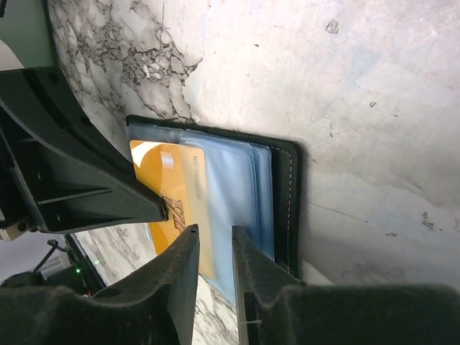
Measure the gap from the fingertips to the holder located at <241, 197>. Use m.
It's 0.021 m.
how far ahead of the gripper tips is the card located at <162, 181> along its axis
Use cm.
It's 4.3 cm.
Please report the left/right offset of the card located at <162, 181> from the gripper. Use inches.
For the card located at <162, 181>: 1.3 in to the left.
